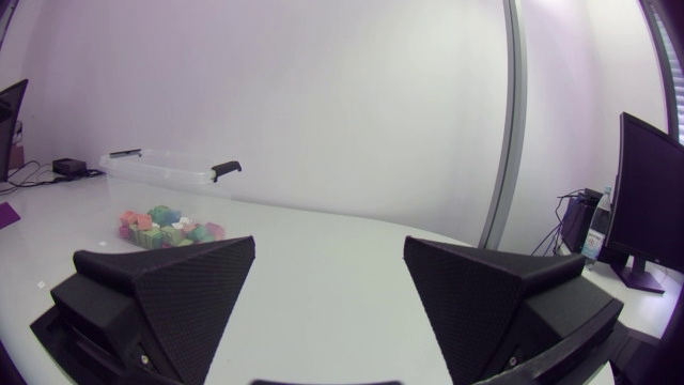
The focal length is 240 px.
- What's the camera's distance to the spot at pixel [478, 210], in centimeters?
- 85.6 centimeters
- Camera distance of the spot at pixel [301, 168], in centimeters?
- 79.4 centimeters
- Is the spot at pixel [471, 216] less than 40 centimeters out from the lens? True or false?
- false
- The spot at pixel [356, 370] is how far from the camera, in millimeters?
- 221 millimeters
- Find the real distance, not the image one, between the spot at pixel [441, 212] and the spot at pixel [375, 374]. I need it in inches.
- 29.1 inches
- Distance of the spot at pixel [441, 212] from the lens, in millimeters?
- 850 millimeters
